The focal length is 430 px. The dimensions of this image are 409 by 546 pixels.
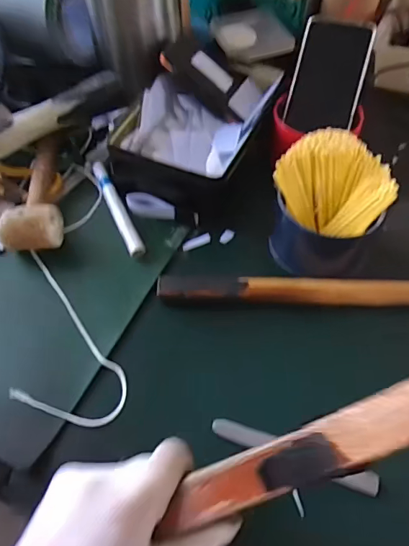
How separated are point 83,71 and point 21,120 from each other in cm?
17.8

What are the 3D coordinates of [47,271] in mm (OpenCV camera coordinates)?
(-163, -1, 451)

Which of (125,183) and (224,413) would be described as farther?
(125,183)

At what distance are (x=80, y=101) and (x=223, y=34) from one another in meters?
0.264

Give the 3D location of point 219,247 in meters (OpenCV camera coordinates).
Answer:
(0.017, -0.028, 0.468)

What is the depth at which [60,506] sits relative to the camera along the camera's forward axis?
262 millimetres

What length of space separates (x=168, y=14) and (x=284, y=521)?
1.905ft

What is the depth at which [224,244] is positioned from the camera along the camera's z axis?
0.470 m

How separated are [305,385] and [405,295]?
13.3cm

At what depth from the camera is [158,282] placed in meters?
0.422

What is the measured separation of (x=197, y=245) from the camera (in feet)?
1.530

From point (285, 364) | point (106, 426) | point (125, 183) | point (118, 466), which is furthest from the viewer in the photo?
point (125, 183)

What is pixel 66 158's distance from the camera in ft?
1.814

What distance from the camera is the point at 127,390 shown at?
377mm

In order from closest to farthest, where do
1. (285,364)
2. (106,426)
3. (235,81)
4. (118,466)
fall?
(118,466) → (106,426) → (285,364) → (235,81)

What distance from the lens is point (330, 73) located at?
632mm

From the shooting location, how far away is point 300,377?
448 millimetres

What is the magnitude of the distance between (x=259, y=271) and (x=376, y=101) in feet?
1.186

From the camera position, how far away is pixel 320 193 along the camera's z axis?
1.356ft

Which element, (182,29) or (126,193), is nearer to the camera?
(126,193)

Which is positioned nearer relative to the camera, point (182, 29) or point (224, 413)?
point (224, 413)

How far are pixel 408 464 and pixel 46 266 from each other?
1.246 feet

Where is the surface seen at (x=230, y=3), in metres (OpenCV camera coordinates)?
(0.042, -0.429, 0.687)
